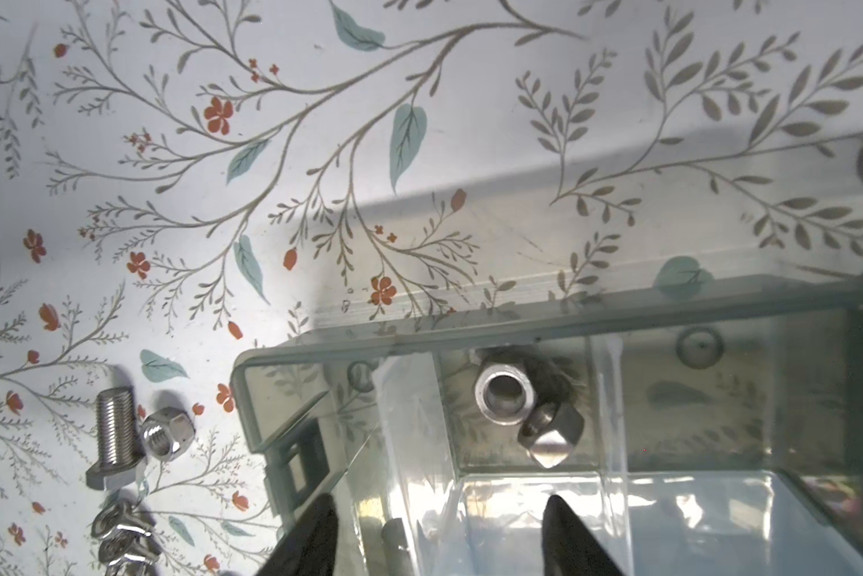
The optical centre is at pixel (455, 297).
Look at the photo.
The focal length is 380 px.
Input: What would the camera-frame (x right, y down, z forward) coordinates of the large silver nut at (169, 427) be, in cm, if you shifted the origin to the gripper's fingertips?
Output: (-14.6, 1.6, 11.3)
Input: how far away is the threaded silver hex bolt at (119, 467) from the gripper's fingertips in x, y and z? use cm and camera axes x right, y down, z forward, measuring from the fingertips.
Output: (-18.0, 4.0, 12.2)
